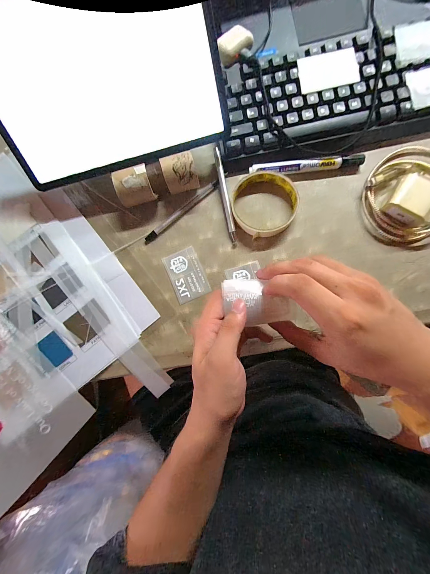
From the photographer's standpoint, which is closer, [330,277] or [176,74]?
[330,277]

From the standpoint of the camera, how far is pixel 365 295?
6.21 inches

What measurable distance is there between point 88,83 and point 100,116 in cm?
3.8

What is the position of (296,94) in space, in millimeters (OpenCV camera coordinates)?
(103, -243, 289)

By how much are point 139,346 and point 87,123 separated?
32.2cm

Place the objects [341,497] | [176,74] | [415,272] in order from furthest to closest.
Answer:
[176,74] → [415,272] → [341,497]

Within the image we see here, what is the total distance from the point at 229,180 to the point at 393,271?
23.4 cm

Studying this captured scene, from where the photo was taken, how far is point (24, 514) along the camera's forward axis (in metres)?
0.451

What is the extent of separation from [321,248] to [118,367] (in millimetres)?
298

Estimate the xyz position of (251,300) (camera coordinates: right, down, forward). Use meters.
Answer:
(0.033, 0.012, 0.210)

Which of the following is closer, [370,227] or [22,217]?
[370,227]

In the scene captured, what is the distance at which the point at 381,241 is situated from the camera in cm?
28.3

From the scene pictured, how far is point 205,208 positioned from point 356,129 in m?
0.209

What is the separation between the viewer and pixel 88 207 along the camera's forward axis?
0.318m

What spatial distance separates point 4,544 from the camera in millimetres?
404

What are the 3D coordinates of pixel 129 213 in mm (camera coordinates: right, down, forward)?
(-119, -102, 319)

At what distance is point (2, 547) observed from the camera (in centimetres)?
40.1

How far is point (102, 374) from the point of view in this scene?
0.953 feet

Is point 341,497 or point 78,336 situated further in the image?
point 78,336

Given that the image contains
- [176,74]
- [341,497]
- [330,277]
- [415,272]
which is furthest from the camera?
[176,74]

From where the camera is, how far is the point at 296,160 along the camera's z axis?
292mm

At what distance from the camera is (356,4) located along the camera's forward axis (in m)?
0.313

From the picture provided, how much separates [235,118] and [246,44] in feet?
0.324
